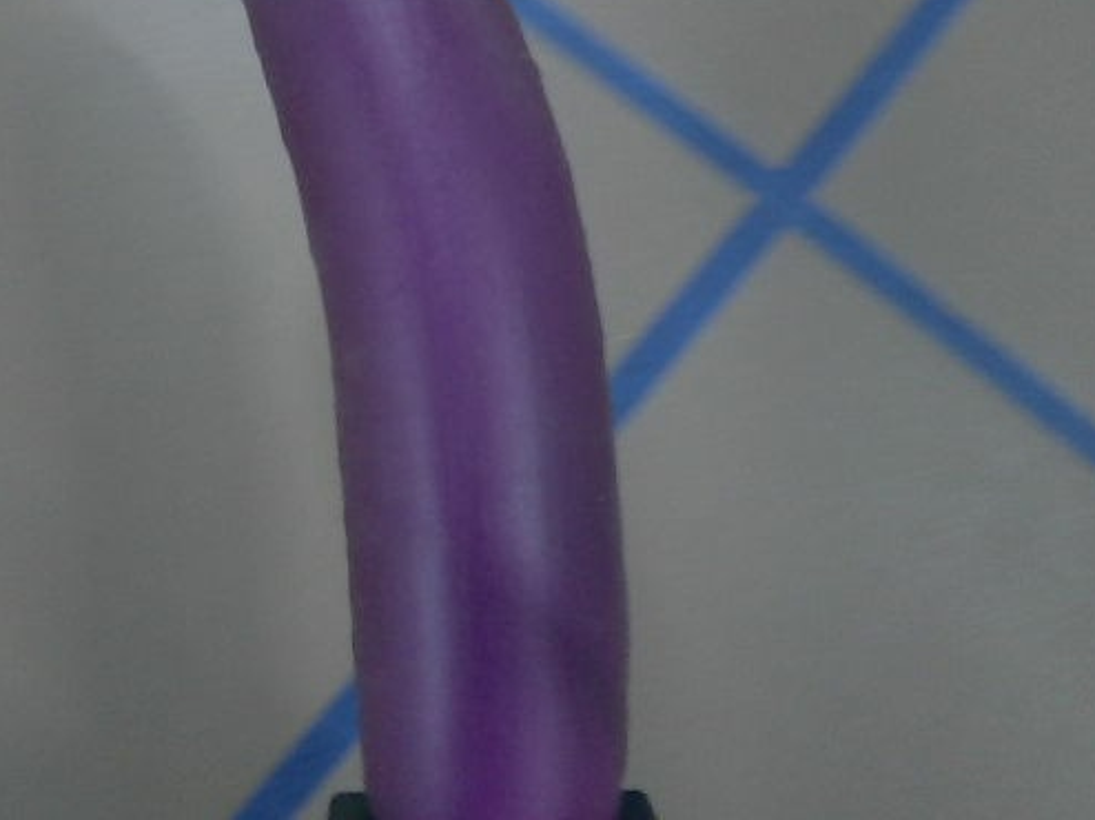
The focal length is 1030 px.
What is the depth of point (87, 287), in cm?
24.5
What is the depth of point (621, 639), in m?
0.120
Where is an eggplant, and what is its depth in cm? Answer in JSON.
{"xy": [400, 67], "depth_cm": 11.9}
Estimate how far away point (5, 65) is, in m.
0.256
